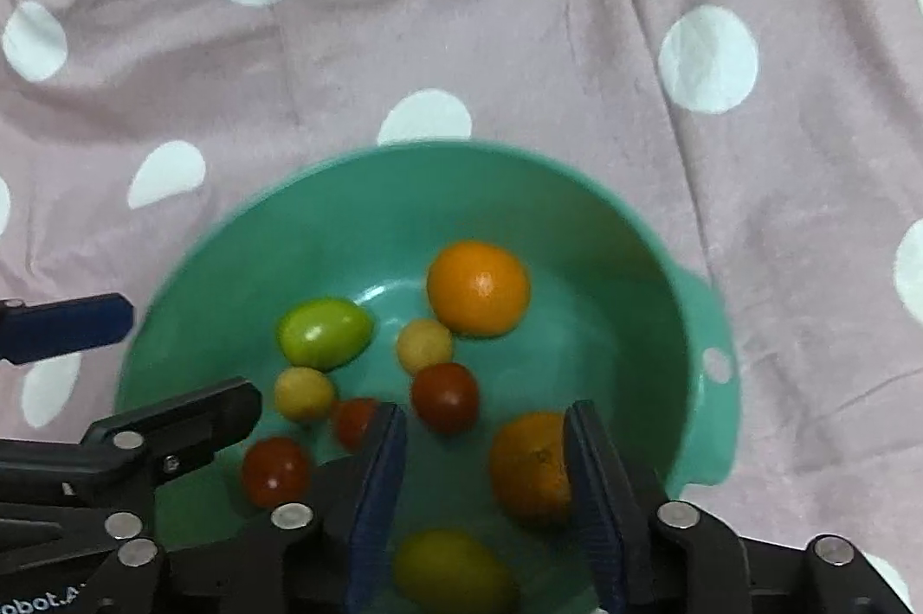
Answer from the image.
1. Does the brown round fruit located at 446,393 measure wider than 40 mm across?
No
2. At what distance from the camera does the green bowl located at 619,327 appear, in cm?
21 cm
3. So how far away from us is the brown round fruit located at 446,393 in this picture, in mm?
208 mm
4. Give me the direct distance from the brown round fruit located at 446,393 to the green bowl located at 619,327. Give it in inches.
3 in
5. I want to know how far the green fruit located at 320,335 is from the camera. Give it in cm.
23 cm
